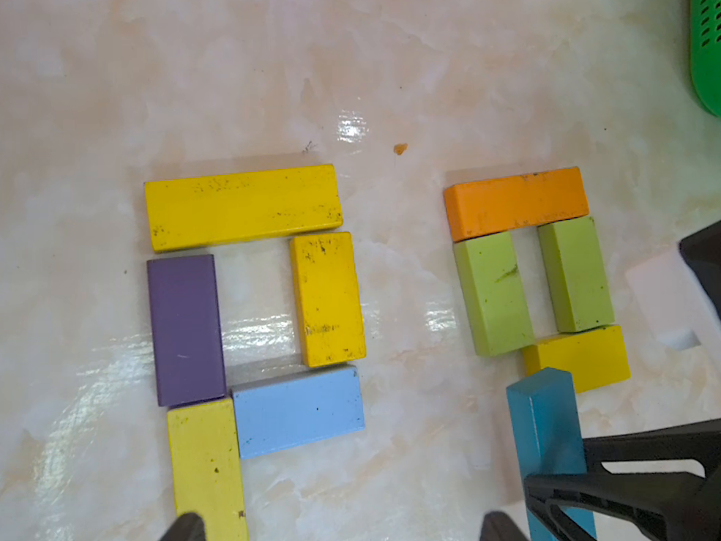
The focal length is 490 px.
**Question:** Can you estimate how long the yellow block at (x=221, y=209) is (centimeters)? Tell me briefly.
**Answer:** 8.8 cm.

**Question:** the long light-green block at (x=495, y=297) how wide
Give it in centimeters. Tell me briefly.
**Answer:** Around 3.3 cm, I'd say.

**Question:** Not the length, the width: how wide is the yellow block at (x=221, y=209) (centimeters)? Tell me briefly.
**Answer:** The yellow block at (x=221, y=209): about 3.0 cm.

